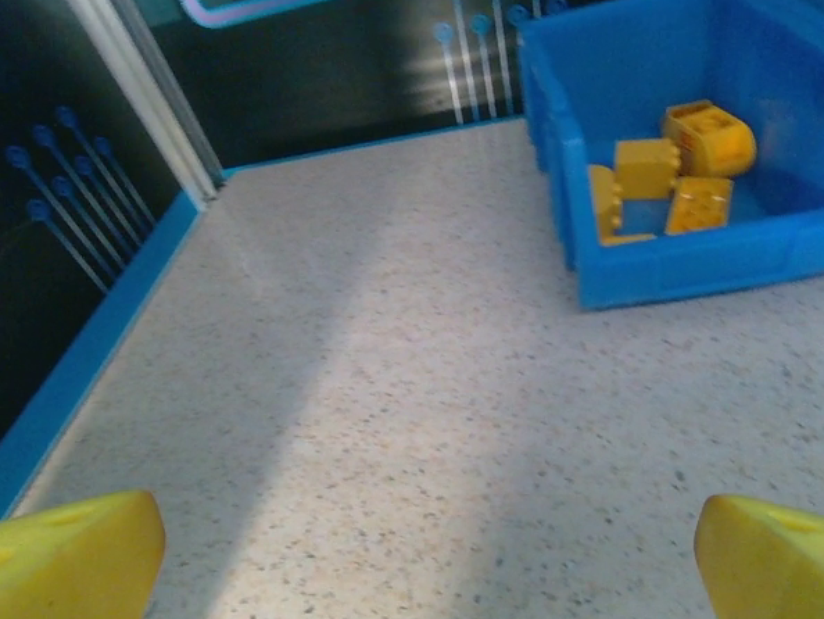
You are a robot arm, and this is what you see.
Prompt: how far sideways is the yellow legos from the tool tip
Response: It comes to 17.2 cm right.

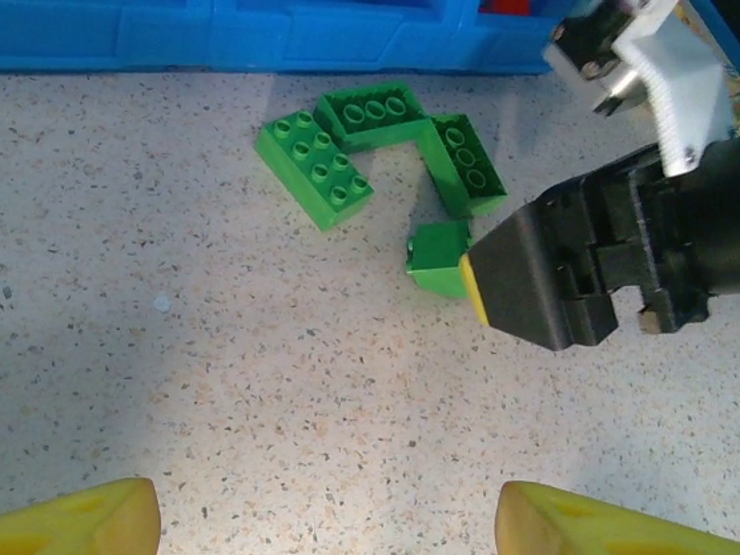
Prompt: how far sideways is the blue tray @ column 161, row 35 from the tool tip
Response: It comes to 7.9 cm left.

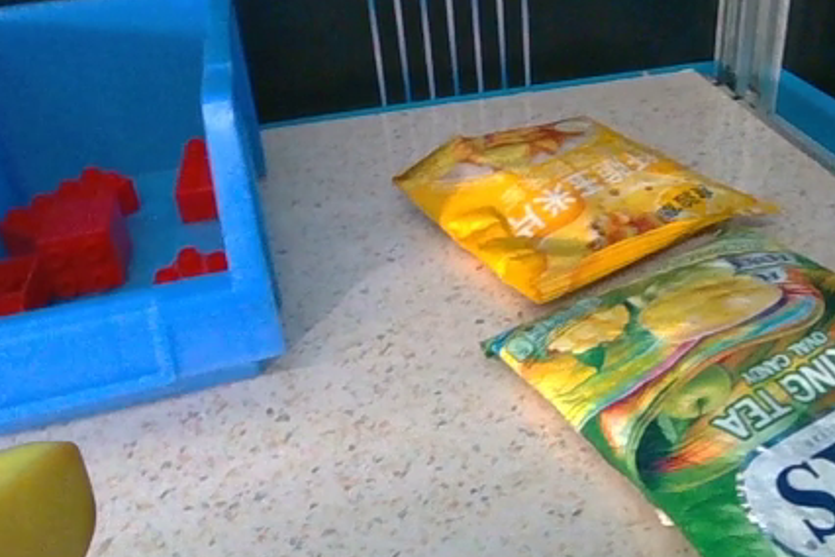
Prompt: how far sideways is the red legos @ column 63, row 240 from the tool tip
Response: It comes to 18.2 cm left.

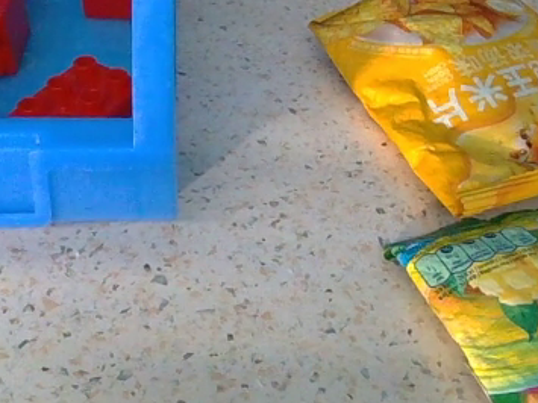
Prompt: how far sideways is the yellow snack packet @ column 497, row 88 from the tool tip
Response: It comes to 10.3 cm right.

